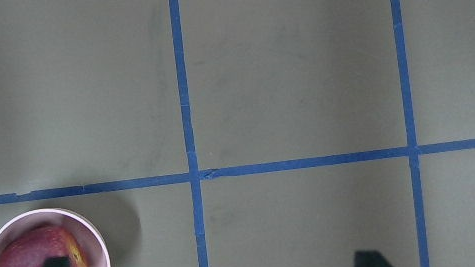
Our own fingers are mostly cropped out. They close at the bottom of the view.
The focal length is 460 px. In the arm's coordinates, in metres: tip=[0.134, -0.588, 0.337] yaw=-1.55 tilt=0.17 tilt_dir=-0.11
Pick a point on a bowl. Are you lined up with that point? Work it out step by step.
Bowl: at (99, 257)
Going straight down, the gripper lands at: (183, 172)
Error right in the image ≈ -0.090 m
Error up in the image ≈ -0.085 m
Image right, in the arm's axes = (cos(yaw), sin(yaw)) = (cos(-1.55), sin(-1.55)) = (0.021, -1.000)
Image up, in the arm's axes = (-sin(yaw), cos(yaw)) = (1.000, 0.021)
Move = error right · image right + error up · image up = -0.090 · (0.021, -1.000) + (-0.085) · (1.000, 0.021) = (-0.087, 0.088) m
Goal = tip + move = (0.134, -0.588) + (-0.087, 0.088) = (0.047, -0.500) m
Length of the move = √((-0.087)² + 0.088²) = 0.124 m
Lined up (within 0.02 m)? 0.124 ≥ 0.02, so no
